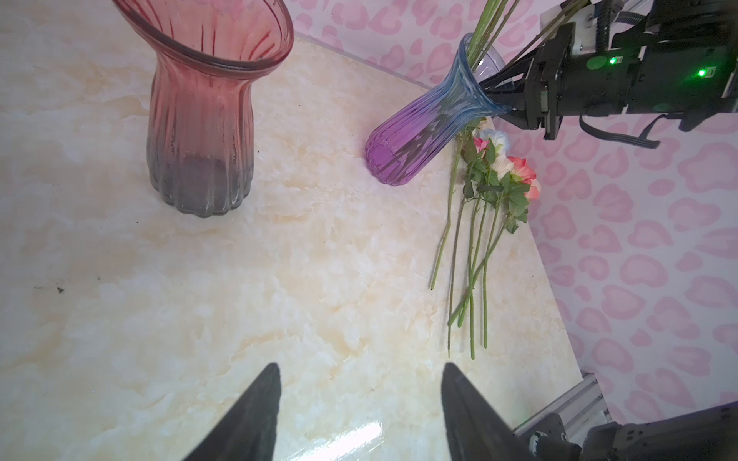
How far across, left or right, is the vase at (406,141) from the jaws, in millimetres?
76 millimetres right.
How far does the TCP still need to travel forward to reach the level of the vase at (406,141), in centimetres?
34.7 centimetres.
